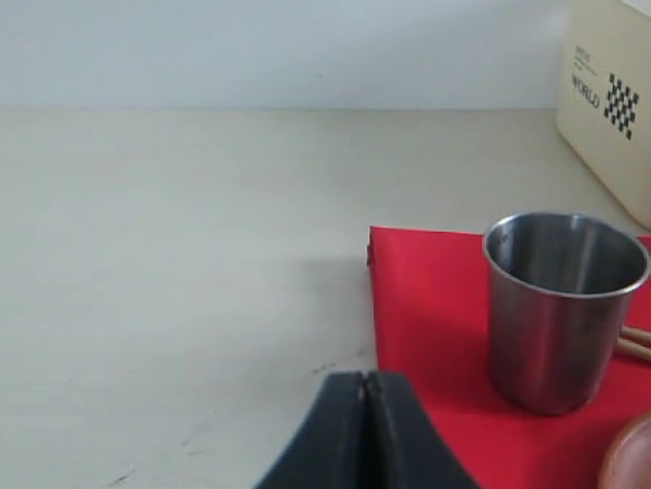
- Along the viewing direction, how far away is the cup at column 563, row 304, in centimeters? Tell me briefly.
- About 29.6 centimetres.
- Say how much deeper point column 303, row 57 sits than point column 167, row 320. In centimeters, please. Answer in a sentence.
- The gap is 22.4 centimetres.
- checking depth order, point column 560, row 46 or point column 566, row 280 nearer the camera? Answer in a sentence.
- Pretty sure it's point column 566, row 280.
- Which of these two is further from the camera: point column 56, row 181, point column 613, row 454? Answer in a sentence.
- Point column 56, row 181 is further.
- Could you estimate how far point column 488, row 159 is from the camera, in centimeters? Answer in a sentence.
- That's 57.2 centimetres.
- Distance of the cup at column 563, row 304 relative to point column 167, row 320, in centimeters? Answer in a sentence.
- The distance is about 22.8 centimetres.
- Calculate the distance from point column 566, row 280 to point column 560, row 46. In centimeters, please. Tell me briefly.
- Roughly 35.3 centimetres.
